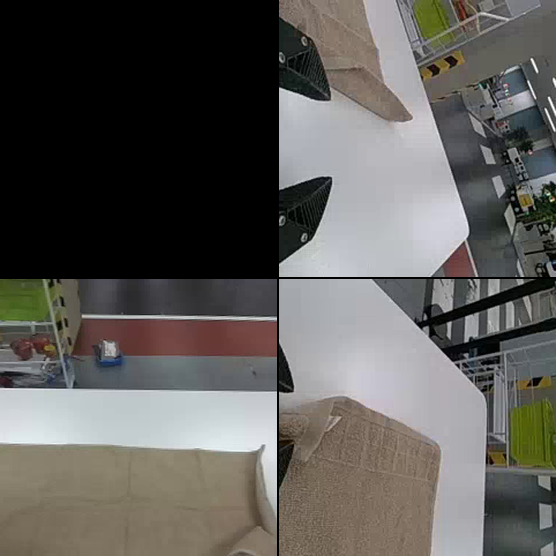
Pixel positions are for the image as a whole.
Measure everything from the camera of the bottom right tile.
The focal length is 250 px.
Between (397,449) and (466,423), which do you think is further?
(466,423)

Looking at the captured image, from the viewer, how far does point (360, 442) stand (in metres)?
0.284

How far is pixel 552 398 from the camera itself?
2056 millimetres

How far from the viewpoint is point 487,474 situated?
3.240 m

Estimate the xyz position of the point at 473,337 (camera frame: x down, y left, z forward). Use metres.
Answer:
(-0.981, -0.667, 3.178)

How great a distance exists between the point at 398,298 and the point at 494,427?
119.8 centimetres

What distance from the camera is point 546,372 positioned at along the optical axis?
6.064 feet

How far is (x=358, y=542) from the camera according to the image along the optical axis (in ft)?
0.890

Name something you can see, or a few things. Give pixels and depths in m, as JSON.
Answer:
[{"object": "bunched towel", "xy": [366, 481], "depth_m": 0.288}]

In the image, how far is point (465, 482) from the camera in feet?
1.784

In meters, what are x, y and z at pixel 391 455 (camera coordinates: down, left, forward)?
(0.049, 0.035, 0.328)

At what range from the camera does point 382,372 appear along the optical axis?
34.8 cm

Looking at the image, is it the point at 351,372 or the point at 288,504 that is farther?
the point at 351,372

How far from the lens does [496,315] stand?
417.8 cm

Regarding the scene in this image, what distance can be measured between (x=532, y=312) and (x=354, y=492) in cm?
821.7

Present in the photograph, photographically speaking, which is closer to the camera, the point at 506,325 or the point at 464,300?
the point at 464,300

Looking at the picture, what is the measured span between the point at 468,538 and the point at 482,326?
341.5cm

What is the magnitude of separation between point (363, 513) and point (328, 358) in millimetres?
183
